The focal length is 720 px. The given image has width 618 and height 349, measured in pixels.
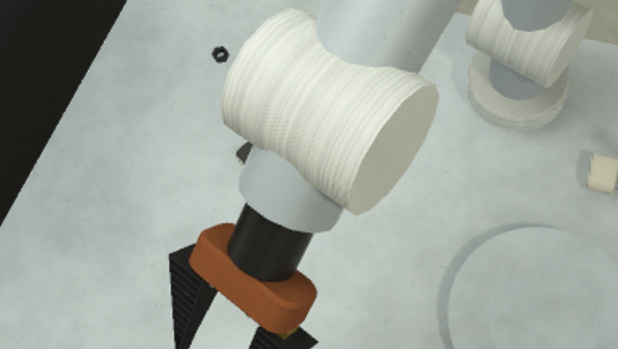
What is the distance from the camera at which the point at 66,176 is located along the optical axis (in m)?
0.93

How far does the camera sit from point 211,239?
498 millimetres

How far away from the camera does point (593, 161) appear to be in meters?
0.80

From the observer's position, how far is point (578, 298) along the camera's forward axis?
0.77 meters

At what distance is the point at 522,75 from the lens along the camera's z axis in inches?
30.91

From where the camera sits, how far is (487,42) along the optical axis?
75.1 centimetres

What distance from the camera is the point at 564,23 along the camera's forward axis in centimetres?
70.4

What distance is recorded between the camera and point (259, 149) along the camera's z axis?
446mm
